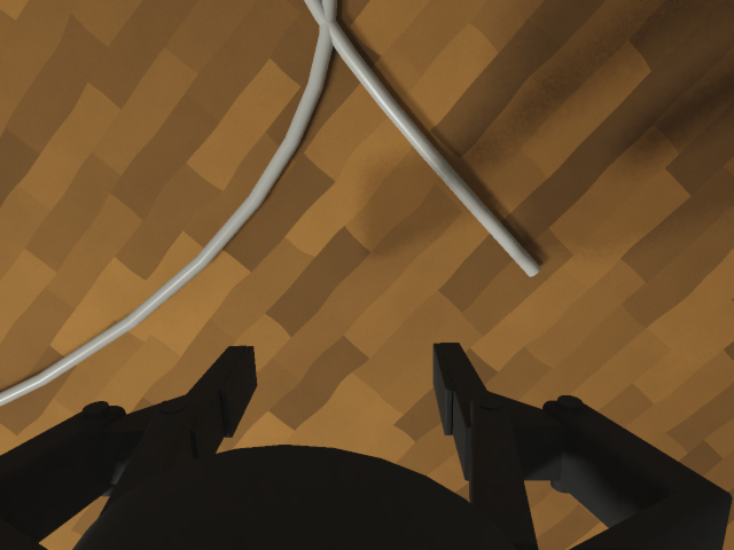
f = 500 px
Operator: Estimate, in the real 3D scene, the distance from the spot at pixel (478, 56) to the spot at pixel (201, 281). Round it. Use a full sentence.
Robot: The actual distance between the spot at pixel (478, 56) and the spot at pixel (201, 281) is close to 13 centimetres.
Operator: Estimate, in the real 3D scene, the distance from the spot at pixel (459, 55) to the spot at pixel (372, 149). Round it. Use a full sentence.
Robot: The actual distance between the spot at pixel (459, 55) and the spot at pixel (372, 149) is close to 4 centimetres.
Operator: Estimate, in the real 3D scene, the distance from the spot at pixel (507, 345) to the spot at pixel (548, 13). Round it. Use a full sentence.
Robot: The actual distance between the spot at pixel (507, 345) and the spot at pixel (548, 13) is close to 12 centimetres.
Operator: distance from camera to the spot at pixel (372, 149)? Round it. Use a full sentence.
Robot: Measured from the camera, the spot at pixel (372, 149) is 18 centimetres away.
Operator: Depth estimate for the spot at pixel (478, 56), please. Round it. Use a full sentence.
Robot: From the lens, the spot at pixel (478, 56) is about 17 centimetres away.
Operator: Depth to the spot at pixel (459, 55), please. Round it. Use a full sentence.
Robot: The spot at pixel (459, 55) is at a depth of 17 centimetres.
